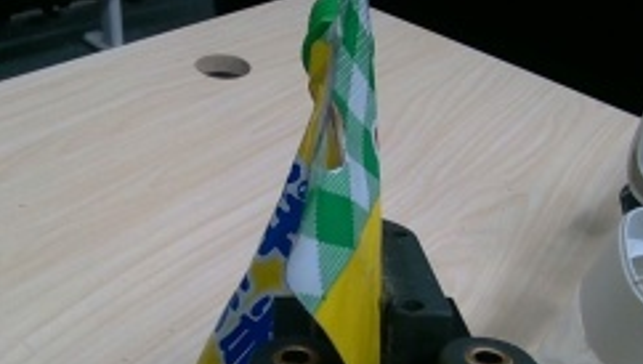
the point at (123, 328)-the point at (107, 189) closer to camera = The point at (123, 328)
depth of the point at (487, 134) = 49.3 cm
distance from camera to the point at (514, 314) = 33.0 cm
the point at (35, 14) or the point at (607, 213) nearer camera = The point at (607, 213)
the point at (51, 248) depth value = 32.0 cm
